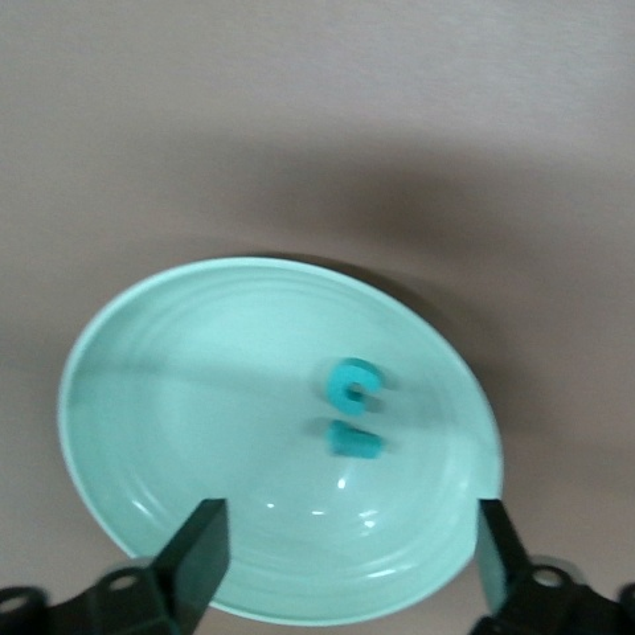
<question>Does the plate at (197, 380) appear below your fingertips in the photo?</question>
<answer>no</answer>
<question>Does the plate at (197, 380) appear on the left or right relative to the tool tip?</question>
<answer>left</answer>
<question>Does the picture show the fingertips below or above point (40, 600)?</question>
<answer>above</answer>
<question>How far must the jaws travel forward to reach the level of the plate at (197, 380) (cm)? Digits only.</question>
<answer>7.8</answer>
